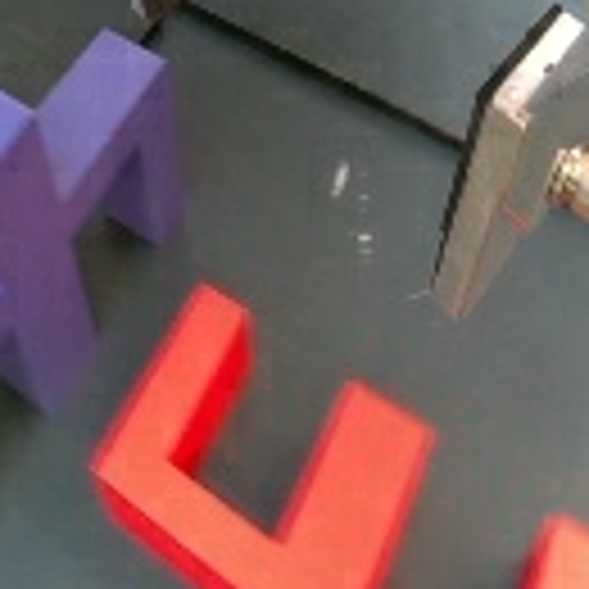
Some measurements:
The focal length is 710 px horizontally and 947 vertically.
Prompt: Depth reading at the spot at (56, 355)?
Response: 26.7 cm.

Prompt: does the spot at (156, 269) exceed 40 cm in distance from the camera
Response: no

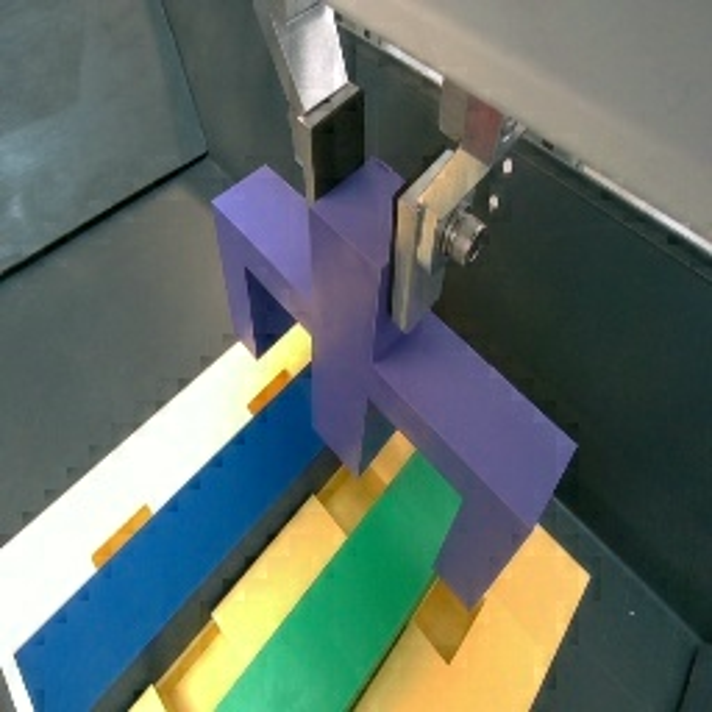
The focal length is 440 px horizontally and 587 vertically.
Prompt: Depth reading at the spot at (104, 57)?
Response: 43.4 cm.

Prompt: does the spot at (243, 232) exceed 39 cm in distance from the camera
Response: no

